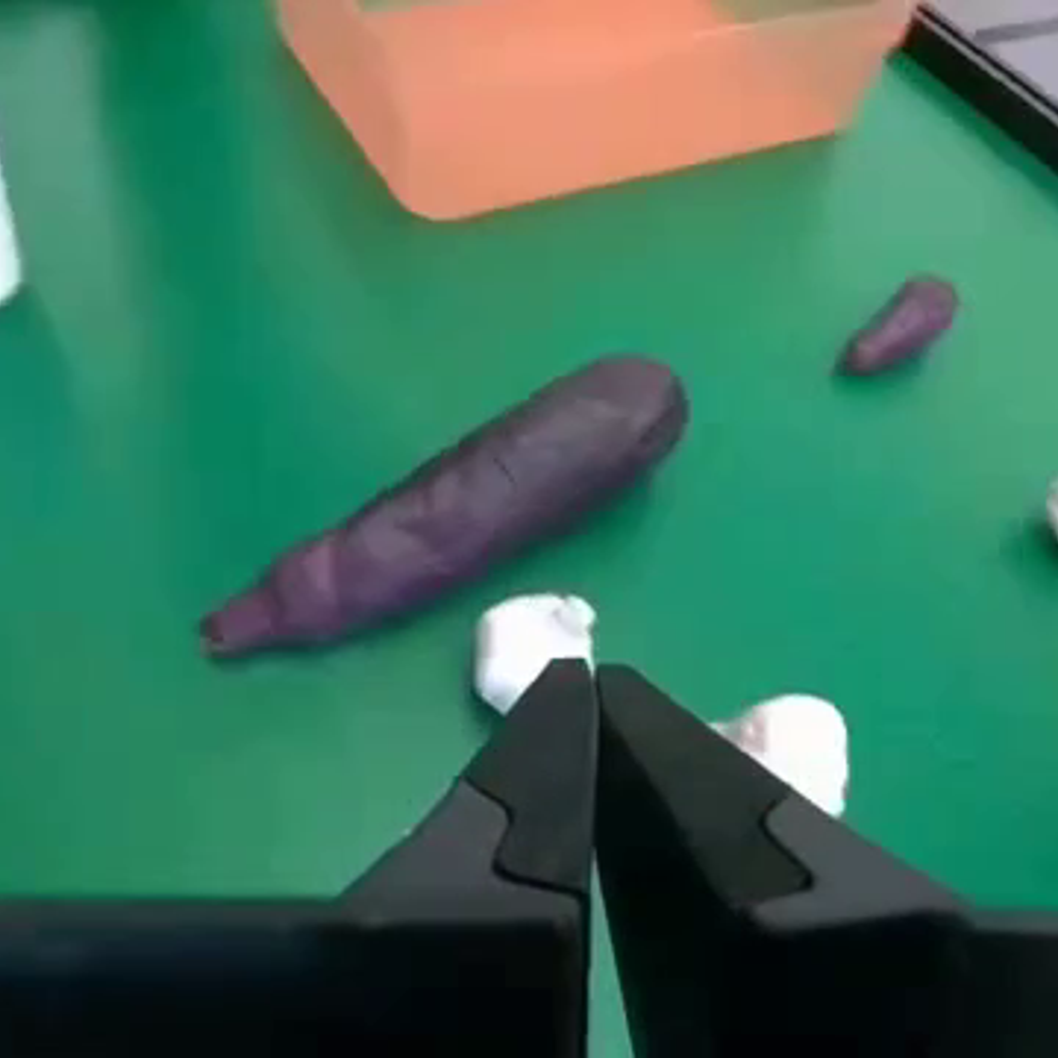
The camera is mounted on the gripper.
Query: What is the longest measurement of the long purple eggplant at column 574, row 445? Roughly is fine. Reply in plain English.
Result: The object referred to as the long purple eggplant at column 574, row 445 is roughly 6 in long.
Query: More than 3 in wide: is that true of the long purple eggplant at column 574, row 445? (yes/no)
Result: No.
